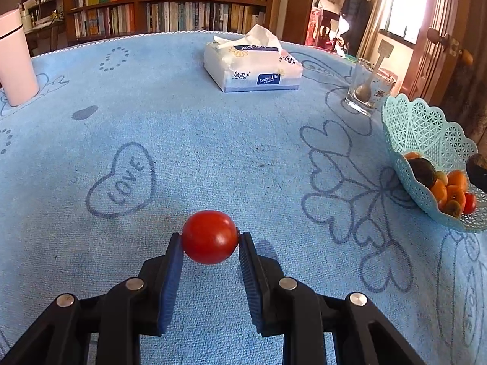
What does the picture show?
A two-fingered gripper holds a small round red item, like a cherry tomato, above a table with a blue patterned cloth, a pack of tissues, a glass and a basket of produce.
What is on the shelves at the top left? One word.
Books
What's the grasp width for the red tomato near (210, 237) in cm? Reply in plain English.
The real-world width of the red tomato near (210, 237) is close to 2.8 centimeters.
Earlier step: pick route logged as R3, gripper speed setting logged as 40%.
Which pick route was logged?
The logged pick route was R3.
Could you estimate how far the red tomato near (210, 237) is from the camera in cm? Reply in plain English.
The red tomato near (210, 237) sits 10.8 centimeters from the camera.
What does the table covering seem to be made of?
It seems to be made of woven fabric.
